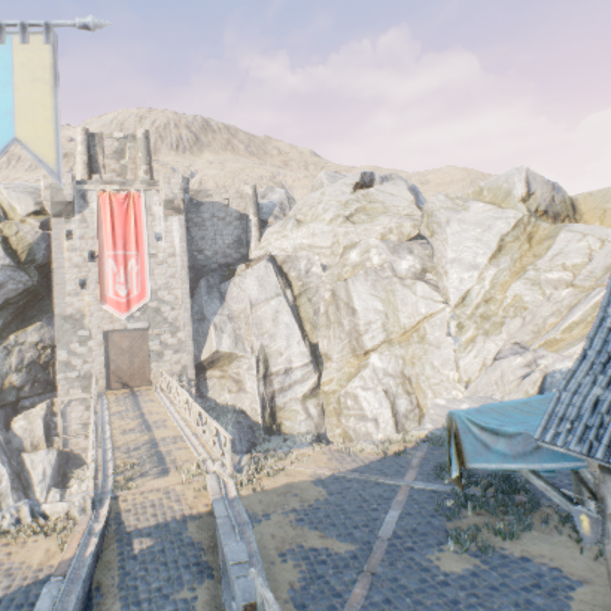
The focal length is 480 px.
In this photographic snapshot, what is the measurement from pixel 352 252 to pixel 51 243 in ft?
70.2

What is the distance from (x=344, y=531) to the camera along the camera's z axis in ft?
41.0

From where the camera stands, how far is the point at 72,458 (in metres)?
30.4

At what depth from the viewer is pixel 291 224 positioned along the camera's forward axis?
37486 mm

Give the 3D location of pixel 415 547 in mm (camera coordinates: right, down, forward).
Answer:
(2310, 5248, 11746)

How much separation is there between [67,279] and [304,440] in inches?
727

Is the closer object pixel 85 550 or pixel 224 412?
pixel 85 550

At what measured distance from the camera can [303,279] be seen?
36397 mm

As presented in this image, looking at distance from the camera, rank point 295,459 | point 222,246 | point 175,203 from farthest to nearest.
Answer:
point 222,246 > point 175,203 > point 295,459

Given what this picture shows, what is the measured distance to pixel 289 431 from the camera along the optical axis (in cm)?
3240

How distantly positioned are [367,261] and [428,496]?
21070mm

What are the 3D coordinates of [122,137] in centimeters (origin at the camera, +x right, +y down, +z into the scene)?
(-1498, -1380, 3616)

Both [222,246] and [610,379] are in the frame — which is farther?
[222,246]

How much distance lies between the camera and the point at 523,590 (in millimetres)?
10200

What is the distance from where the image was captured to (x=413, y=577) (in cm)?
1062

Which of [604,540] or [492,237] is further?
[492,237]

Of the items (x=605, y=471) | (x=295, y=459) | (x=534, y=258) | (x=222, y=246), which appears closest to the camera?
(x=605, y=471)

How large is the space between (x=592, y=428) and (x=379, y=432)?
73.6ft

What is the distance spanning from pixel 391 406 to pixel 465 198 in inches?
599

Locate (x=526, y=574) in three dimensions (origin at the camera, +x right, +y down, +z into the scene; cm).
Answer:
(420, 513, 1072)

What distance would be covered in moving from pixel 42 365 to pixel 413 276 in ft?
82.6

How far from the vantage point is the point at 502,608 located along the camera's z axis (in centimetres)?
969

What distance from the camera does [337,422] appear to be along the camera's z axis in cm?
3190
